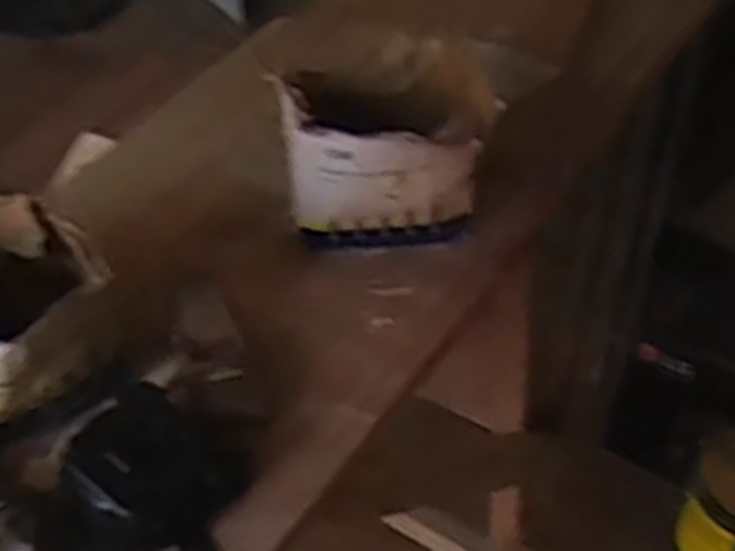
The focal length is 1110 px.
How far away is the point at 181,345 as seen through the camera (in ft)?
2.226

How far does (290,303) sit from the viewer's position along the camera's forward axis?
71.5 cm

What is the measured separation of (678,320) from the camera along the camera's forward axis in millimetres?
1474

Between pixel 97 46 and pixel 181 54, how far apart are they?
0.579 ft

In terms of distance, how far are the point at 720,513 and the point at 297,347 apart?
91.4cm

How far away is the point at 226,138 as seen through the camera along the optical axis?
904mm

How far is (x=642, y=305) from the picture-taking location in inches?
58.74

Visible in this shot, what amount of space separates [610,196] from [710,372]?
0.871 feet

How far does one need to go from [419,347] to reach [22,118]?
1.611 metres

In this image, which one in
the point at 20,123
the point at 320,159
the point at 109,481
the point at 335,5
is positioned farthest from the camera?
the point at 20,123

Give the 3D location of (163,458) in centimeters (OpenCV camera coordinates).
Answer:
(-11.1, 9.9, 60.2)

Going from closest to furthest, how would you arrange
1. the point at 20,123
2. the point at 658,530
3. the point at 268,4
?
the point at 658,530, the point at 20,123, the point at 268,4

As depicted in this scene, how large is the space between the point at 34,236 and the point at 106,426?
13.6 cm

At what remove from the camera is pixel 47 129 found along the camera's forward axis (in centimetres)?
210.6

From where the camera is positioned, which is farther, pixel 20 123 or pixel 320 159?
pixel 20 123

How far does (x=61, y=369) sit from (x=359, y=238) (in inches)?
9.15

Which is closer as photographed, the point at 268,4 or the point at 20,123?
the point at 20,123

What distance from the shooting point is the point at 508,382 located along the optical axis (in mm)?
1119

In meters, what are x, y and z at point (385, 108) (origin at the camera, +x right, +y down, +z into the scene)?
(0.013, -0.122, 0.813)

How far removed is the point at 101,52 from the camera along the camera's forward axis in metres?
2.289

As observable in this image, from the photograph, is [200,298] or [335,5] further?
[335,5]

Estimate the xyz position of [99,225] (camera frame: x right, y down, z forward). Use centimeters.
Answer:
(-19.5, -3.7, 80.7)

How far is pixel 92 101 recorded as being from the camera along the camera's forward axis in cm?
217.3
